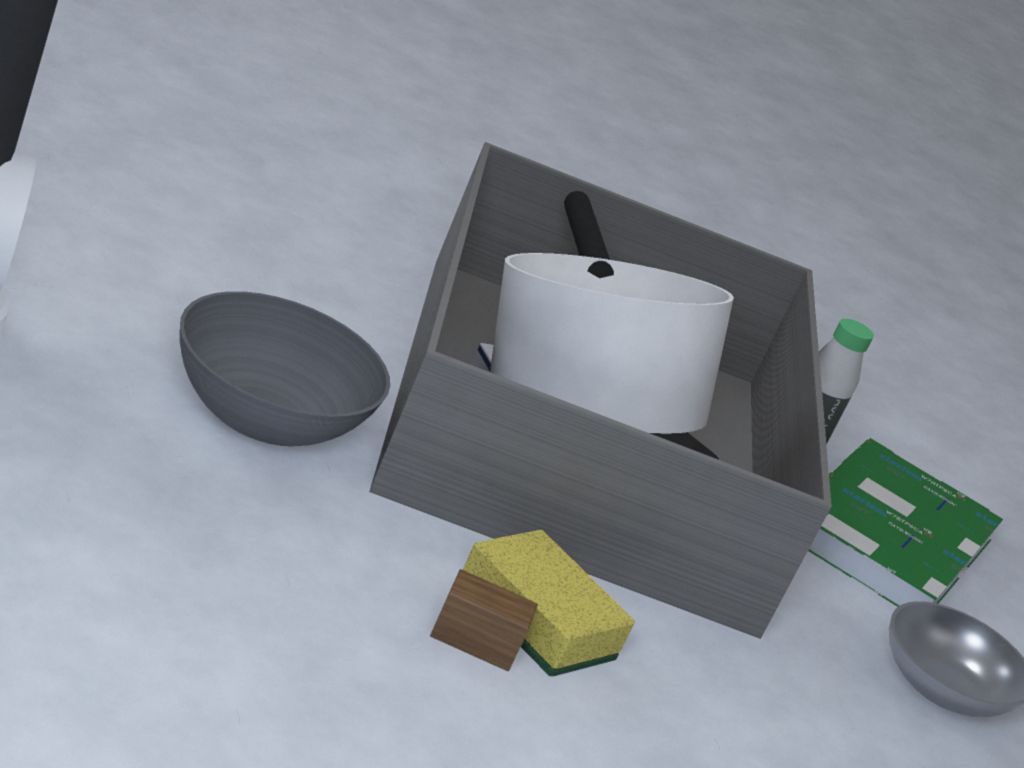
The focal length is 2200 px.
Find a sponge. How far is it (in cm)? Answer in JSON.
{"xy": [562, 598], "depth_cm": 146.2}
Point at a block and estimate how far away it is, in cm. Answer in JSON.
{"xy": [484, 620], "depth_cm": 141.7}
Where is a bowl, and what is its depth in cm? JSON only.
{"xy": [956, 660], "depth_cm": 164.4}
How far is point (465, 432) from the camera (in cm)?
152.4
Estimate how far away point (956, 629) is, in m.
1.651
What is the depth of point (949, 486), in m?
1.851
